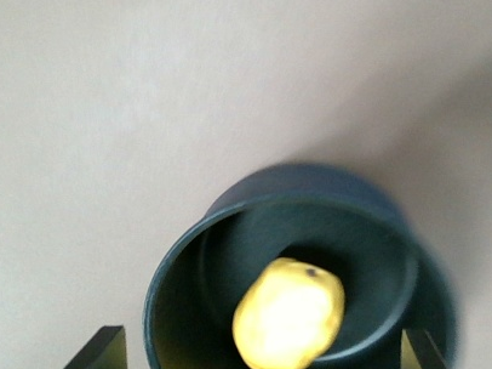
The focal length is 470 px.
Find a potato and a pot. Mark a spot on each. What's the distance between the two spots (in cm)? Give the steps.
Potato: at (287, 318), depth ≈ 27.4 cm
Pot: at (186, 285), depth ≈ 30.7 cm
Gap across the image ≈ 6.8 cm
Depth gap = 30.7 - 27.4 = 3.3 cm
Total distance = √(gap across the image² + depth gap²) = √(6.8² + 3.3²) = 7.6 cm
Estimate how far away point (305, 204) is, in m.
0.31
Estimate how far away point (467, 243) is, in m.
0.32
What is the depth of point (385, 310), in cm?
32.3
